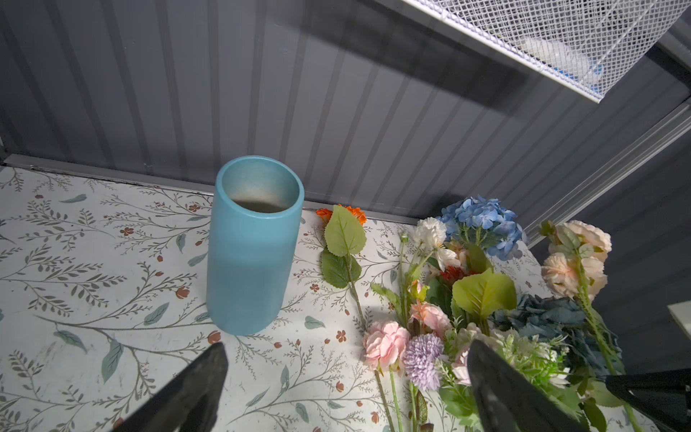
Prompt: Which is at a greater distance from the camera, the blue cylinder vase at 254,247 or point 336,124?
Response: Point 336,124

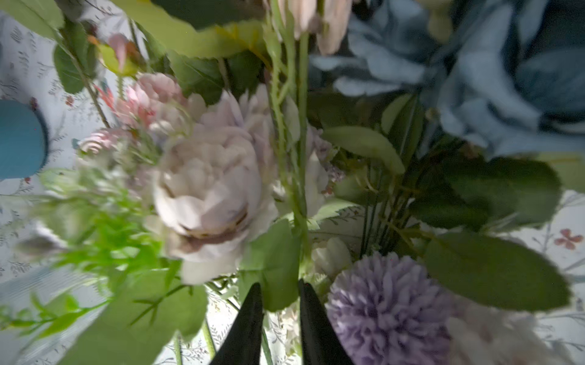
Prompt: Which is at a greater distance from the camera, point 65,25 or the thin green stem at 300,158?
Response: Point 65,25

